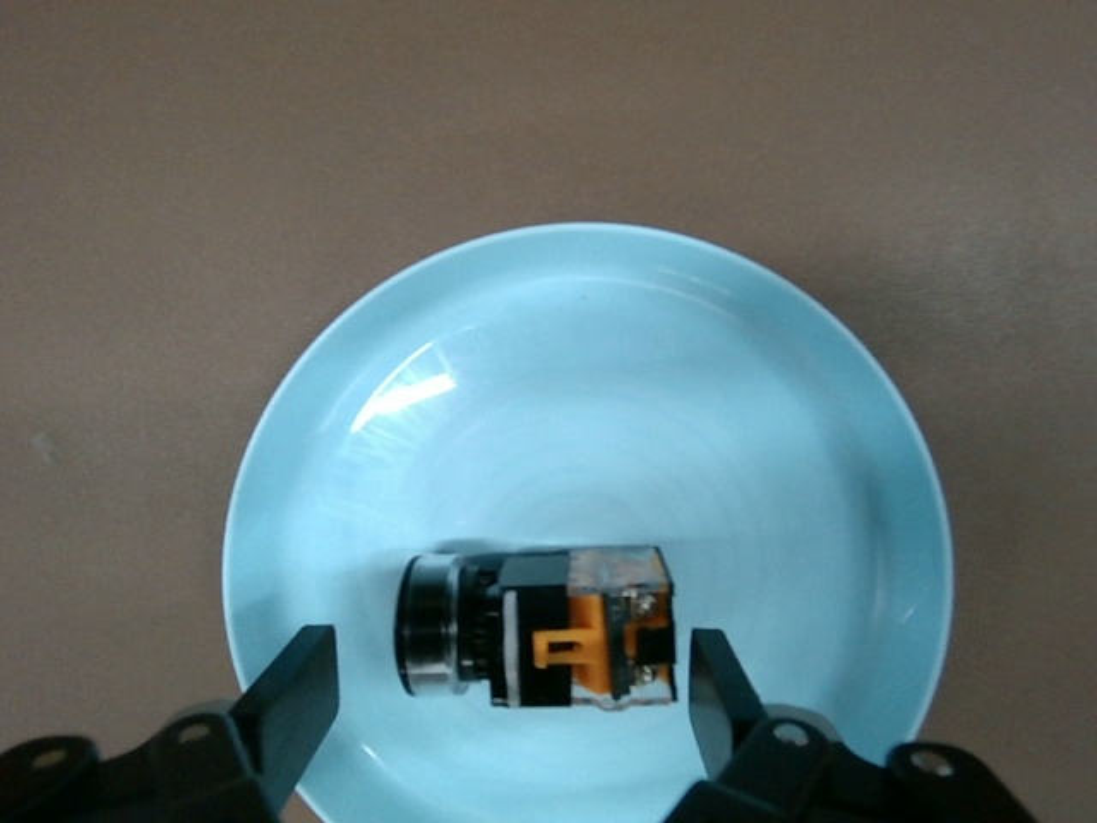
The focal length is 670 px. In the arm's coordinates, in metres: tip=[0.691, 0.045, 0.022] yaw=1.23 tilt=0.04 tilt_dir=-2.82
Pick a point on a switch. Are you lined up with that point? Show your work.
Switch: pixel (551, 628)
Going straight down, the gripper lands at: (512, 670)
Error right in the picture ≈ 0.010 m
Error up in the picture ≈ 0.015 m
Picture right, in the arm's axes = (cos(yaw), sin(yaw)) = (cos(1.23), sin(1.23)) = (0.334, 0.942)
Picture up, in the arm's axes = (-sin(yaw), cos(yaw)) = (-0.942, 0.334)
Move = error right × picture right + error up × picture up = 0.010 × (0.334, 0.942) + 0.015 × (-0.942, 0.334) = (-0.011, 0.014) m
Target = tip + move = (0.691, 0.045) + (-0.011, 0.014) = (0.680, 0.059) m
Distance to move = √((-0.011)² + 0.014²) = 0.018 m
Lined up (within 0.02 m)? 0.018 < 0.02, so yes
